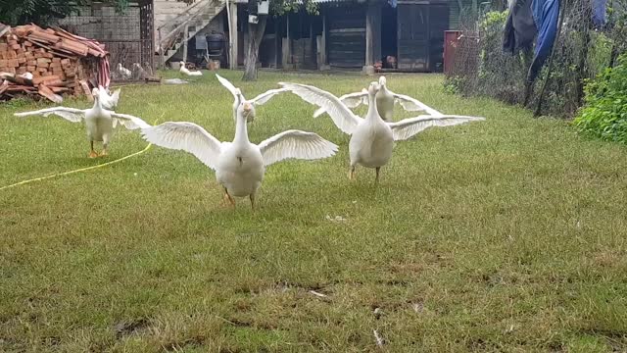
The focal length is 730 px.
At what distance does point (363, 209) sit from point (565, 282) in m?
2.37

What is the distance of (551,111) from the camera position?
12453 mm

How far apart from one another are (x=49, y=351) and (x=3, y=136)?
27.9 ft

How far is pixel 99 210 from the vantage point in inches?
267

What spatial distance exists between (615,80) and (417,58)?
67.1 feet

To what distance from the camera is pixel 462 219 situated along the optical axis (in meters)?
5.96

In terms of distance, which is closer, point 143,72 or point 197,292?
point 197,292

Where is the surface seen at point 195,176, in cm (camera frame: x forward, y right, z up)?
(845, -136, 1)

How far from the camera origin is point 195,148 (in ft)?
22.3

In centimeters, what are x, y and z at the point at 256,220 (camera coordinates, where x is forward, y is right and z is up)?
(624, -49, -37)

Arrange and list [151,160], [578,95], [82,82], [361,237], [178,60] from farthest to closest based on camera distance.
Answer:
[178,60], [82,82], [578,95], [151,160], [361,237]

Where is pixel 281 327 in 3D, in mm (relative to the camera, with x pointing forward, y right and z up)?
(3902, -170, -808)

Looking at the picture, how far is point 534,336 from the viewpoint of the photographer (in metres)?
3.68

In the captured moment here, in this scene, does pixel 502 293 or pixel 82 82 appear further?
pixel 82 82

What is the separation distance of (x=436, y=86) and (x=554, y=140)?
36.1 ft

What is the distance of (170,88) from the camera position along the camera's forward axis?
66.2 feet

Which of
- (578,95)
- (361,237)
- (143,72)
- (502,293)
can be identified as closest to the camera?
(502,293)

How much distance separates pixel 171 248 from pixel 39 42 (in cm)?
1306

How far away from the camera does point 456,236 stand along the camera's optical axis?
216 inches

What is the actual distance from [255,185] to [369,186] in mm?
1472

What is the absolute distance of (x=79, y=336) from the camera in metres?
3.80

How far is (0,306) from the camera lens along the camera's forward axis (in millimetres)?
4301

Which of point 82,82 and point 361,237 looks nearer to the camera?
point 361,237
